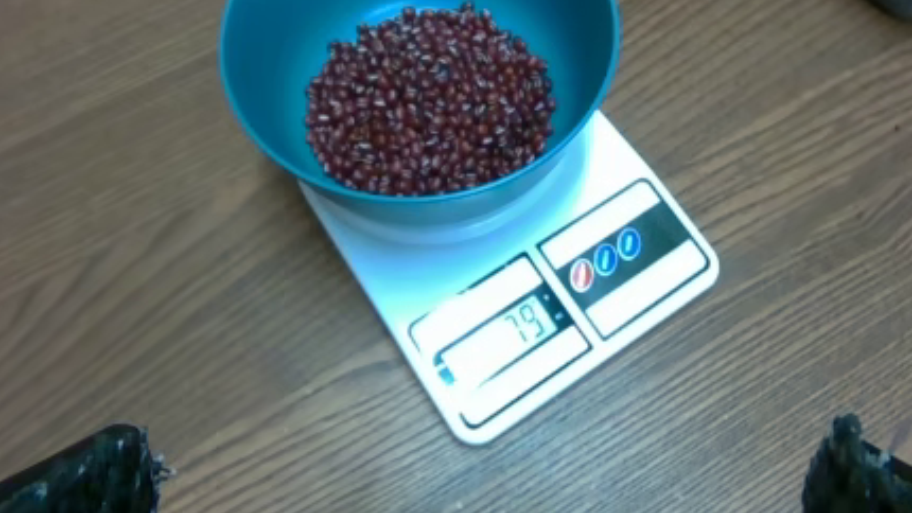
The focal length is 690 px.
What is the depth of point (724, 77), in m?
0.40
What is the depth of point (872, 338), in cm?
33.7
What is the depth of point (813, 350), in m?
0.33
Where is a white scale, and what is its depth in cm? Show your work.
Location: (518, 293)
Edge pixels: (385, 320), (639, 157)
Apparent size = √((639 − 385)² + (320 − 157)²) = 302 px
True size ≈ 15.1 cm
Distance from the camera = focal length × true size / apparent size = 690 × 15.1 / 302 = 34.5 cm
